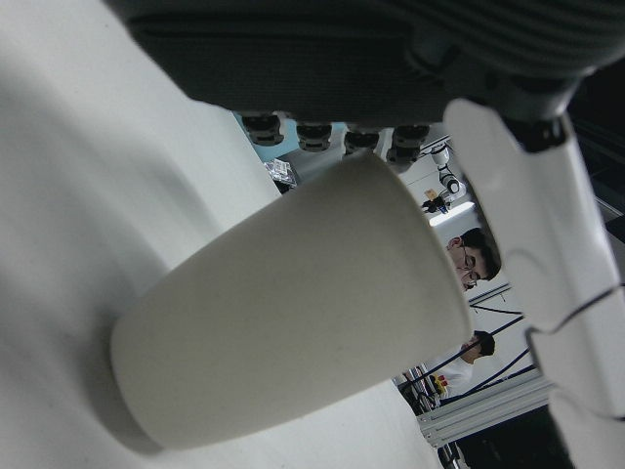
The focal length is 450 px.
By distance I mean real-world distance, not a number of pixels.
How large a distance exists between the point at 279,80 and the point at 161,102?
26.4 cm

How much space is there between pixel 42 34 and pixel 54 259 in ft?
0.403

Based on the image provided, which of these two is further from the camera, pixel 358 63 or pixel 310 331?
pixel 310 331

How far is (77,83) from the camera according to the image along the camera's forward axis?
0.221 metres

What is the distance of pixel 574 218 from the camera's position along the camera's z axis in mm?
74

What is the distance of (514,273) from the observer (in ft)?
0.272

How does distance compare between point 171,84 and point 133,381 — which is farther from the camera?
point 171,84

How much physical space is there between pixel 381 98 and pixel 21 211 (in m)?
0.125

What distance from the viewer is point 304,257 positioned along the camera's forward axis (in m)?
0.114

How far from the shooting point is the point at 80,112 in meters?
0.210

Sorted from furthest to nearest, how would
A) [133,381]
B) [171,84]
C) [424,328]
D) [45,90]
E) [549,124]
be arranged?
[171,84] > [45,90] > [133,381] > [424,328] > [549,124]

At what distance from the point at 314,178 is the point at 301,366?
0.168ft

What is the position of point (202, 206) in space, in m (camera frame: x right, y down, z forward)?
(-0.074, -0.017, 0.302)

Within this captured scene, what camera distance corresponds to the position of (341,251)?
111mm

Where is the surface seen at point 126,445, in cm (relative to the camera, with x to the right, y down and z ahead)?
(-6.1, 6.9, 14.5)

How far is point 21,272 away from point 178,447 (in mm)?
73

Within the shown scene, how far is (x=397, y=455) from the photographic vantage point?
0.528 m

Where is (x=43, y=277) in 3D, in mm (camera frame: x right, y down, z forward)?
(-86, 14, 144)

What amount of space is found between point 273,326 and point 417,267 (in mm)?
40

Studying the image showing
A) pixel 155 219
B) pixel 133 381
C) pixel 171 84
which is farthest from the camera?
pixel 171 84

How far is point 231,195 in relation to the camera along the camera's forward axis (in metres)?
0.374

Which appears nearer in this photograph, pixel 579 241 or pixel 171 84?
pixel 579 241

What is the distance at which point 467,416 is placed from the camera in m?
0.787
